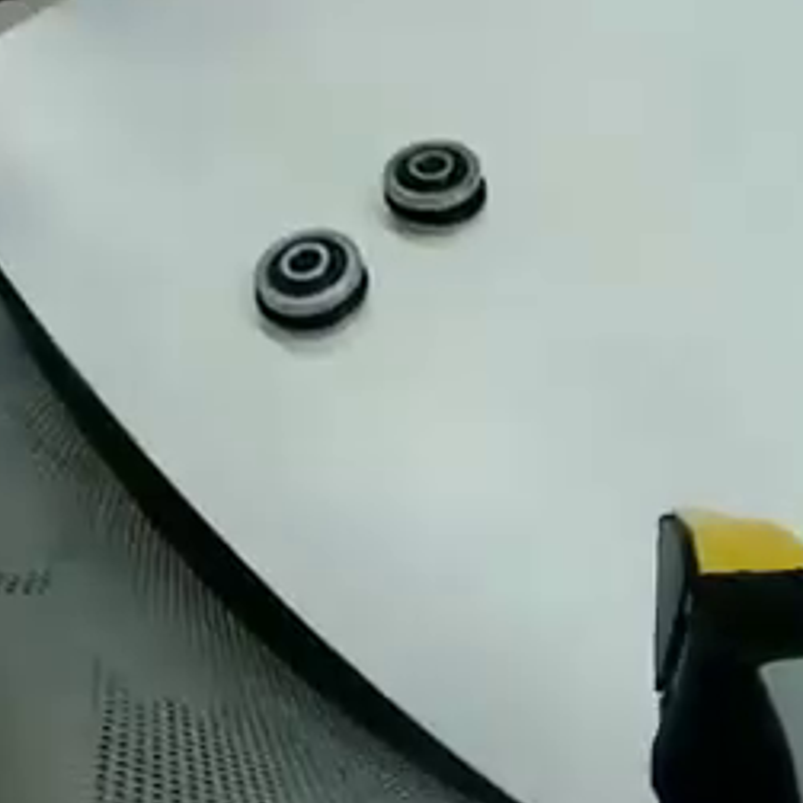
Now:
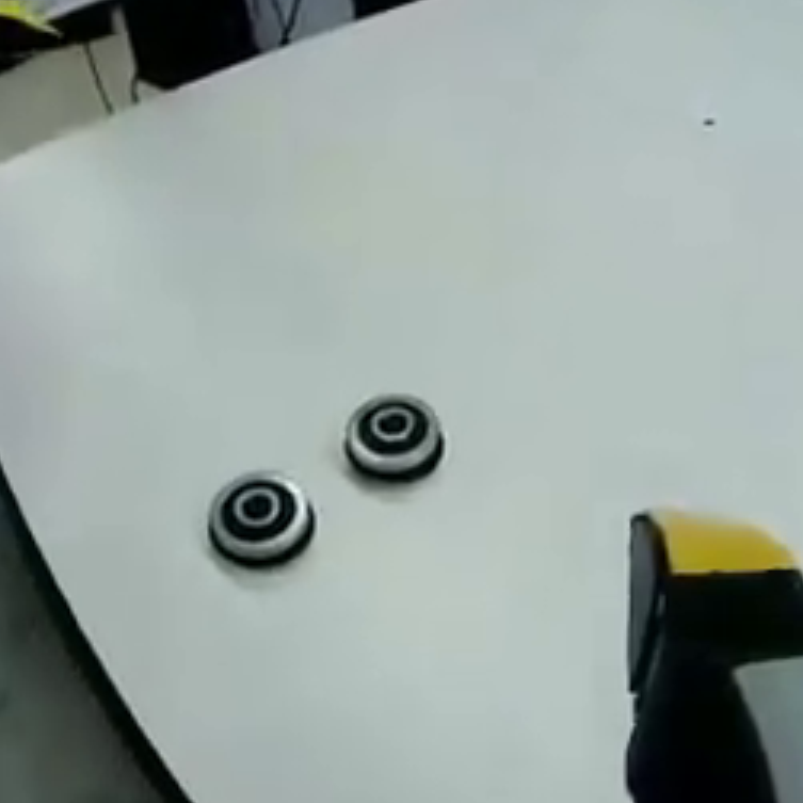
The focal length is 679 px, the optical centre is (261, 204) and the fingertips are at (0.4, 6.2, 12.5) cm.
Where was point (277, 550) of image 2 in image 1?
[328, 306]
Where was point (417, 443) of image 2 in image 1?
[458, 182]
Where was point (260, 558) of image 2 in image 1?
[311, 316]
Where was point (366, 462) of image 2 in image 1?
[407, 204]
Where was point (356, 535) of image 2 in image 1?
[405, 284]
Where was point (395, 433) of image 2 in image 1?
[434, 173]
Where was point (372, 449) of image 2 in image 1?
[413, 189]
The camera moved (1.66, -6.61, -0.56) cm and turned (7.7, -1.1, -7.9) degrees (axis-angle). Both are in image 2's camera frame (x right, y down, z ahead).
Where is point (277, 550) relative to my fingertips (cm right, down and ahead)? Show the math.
In image 1: (328, 306)
Lens distortion: too large to triangulate
Estimated depth ≈ 24.6 cm
Right of the camera ≈ 0.6 cm
Down from the camera ≈ 13.8 cm
From the fingertips = (right, down, depth) - fingertips = (0.6, 13.8, 24.6) - (0.4, 6.2, 12.5) = (0.2, 7.6, 12.1) cm
Between the fingers? no
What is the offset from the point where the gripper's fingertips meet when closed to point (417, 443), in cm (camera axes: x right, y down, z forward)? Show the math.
In image 1: (458, 182)
Lens distortion: too large to triangulate
Estimated depth ≈ 27.6 cm
Right of the camera ≈ 6.8 cm
Down from the camera ≈ 10.4 cm
From the fingertips = (right, down, depth) - fingertips = (6.8, 10.4, 27.6) - (0.4, 6.2, 12.5) = (6.4, 4.2, 15.1) cm
Between the fingers? no
